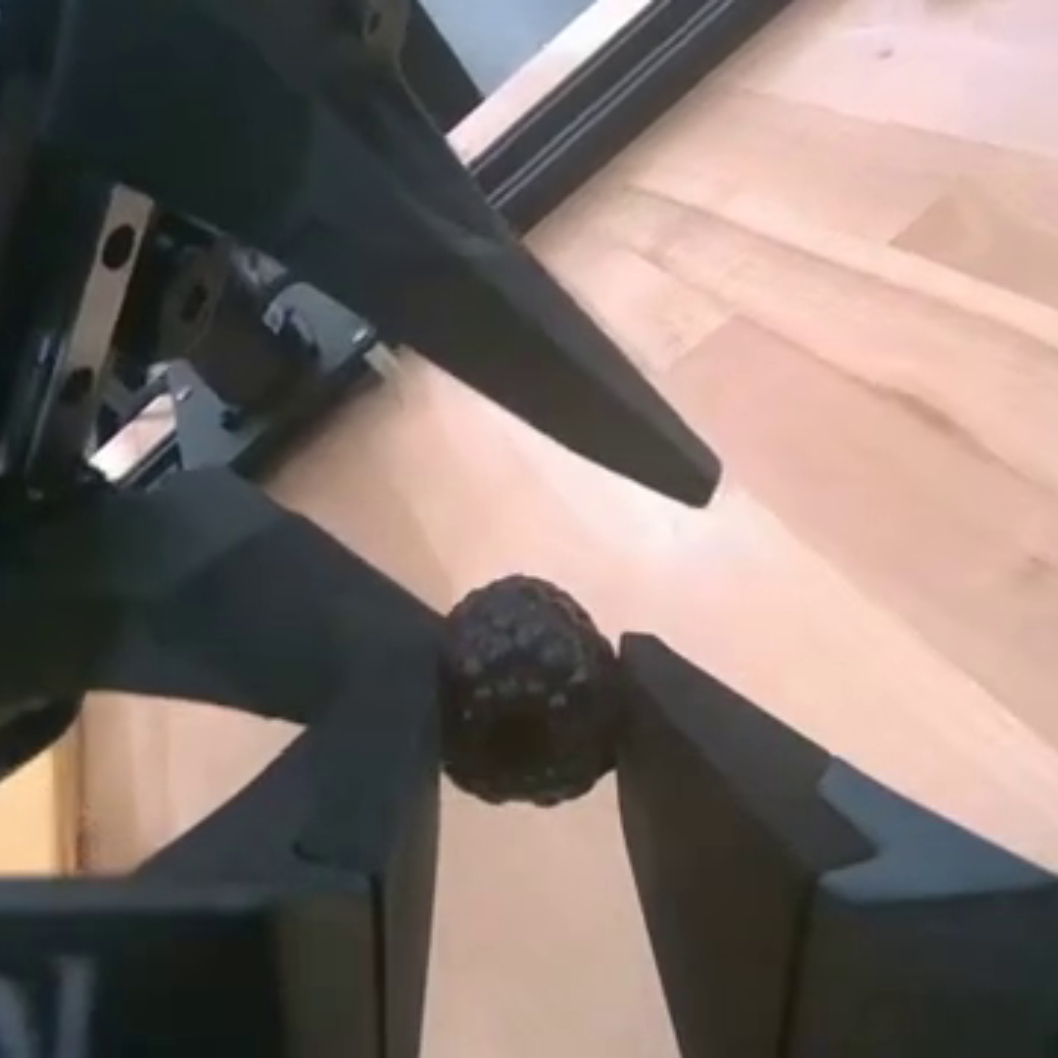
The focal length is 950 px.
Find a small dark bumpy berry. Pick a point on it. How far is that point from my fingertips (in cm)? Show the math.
Where the fingertips would meet: pixel (542, 682), depth ≈ 10.9 cm
Small dark bumpy berry: pixel (530, 686), depth ≈ 10.0 cm
Forward = object depth − fingertip depth = 10.0 − 10.9 = -0.9 cm
Right of the fingertips ≈ -0.2 cm
Down from the fingertips ≈ -0.1 cm
Straight-line distance = √(forward² + right² + down²) = √((-0.9)² + (-0.2)² + (-0.1)²) = 0.9 cm
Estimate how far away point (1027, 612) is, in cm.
21.4
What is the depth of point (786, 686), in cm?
23.9
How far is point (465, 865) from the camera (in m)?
0.26
